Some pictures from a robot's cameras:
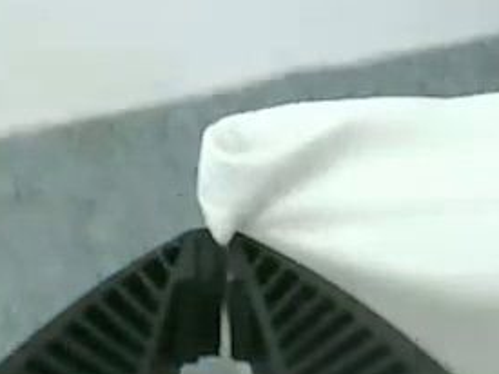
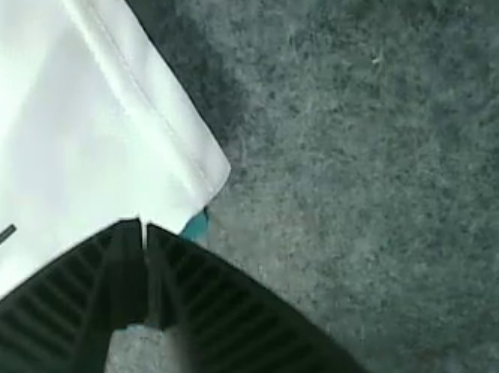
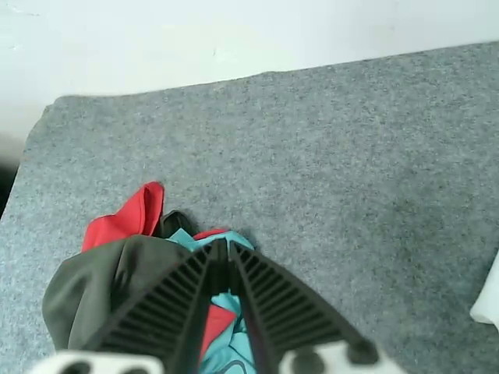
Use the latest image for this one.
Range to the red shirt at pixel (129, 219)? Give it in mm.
Relative to the camera, the red shirt at pixel (129, 219) sits at a depth of 419 millimetres.

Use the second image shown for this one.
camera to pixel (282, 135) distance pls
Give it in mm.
The distance from the camera to pixel (282, 135) comes out to 238 millimetres.

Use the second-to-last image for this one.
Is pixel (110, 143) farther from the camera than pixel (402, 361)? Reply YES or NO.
NO

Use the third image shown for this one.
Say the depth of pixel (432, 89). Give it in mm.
The depth of pixel (432, 89) is 426 millimetres.

